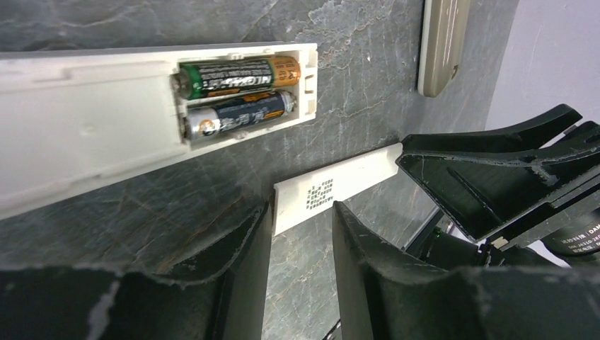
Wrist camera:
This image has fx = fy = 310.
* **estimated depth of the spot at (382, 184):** 26.0 centimeters
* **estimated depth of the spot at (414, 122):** 27.6 centimeters
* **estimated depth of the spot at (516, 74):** 53.9 centimeters
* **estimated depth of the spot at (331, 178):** 18.3 centimeters
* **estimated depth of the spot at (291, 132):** 15.1 centimeters
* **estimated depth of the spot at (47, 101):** 5.8 centimeters
